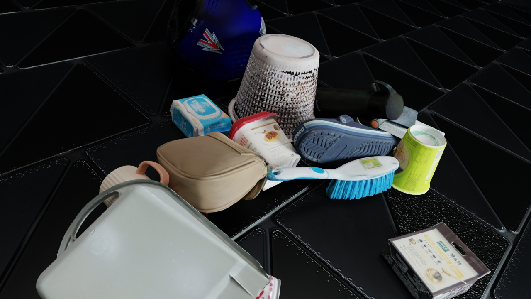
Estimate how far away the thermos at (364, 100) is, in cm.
91.2
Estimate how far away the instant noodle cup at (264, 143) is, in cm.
76.6
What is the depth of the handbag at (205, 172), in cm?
65.6
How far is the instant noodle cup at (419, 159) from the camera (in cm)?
82.4
